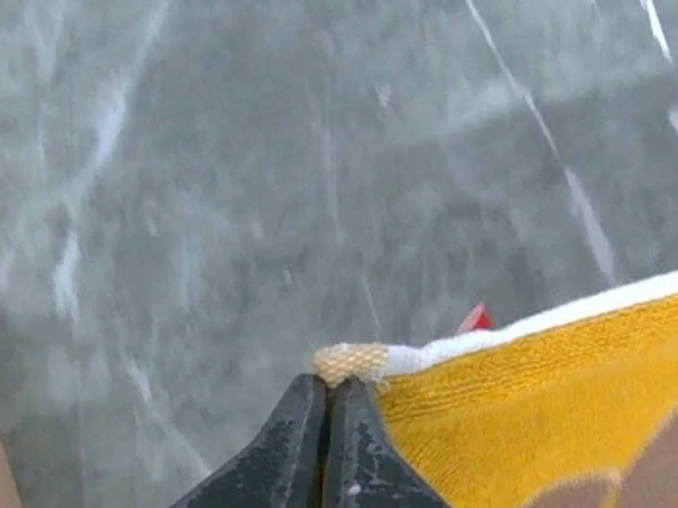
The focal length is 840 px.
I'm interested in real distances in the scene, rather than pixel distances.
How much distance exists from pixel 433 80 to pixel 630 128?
59mm

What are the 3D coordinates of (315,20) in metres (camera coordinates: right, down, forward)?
(-0.006, -0.064, 0.235)

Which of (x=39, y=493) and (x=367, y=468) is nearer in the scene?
(x=367, y=468)

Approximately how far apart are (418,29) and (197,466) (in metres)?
0.134

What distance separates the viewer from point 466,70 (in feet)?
0.780

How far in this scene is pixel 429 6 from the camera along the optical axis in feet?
0.784

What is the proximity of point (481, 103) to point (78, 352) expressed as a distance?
12.9 cm

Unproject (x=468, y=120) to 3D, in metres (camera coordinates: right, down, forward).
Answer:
(0.037, -0.037, 0.236)

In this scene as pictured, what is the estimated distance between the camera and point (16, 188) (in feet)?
0.724

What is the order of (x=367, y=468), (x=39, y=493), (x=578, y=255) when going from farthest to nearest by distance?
1. (x=578, y=255)
2. (x=39, y=493)
3. (x=367, y=468)

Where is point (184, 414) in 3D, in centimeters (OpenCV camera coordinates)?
(-4.0, 4.2, 21.8)

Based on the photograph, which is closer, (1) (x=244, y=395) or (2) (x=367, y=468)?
(2) (x=367, y=468)

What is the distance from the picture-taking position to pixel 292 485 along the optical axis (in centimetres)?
9.3

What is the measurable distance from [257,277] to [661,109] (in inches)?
5.01

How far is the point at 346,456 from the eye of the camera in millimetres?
103

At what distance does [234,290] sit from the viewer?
0.733 feet

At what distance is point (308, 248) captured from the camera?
0.227 metres

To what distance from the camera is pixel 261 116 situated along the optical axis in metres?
0.230

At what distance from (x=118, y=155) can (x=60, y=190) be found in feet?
0.057

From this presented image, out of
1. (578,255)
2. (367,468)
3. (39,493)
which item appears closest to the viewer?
(367,468)

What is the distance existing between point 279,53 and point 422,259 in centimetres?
6.9

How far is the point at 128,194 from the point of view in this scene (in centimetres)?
22.4
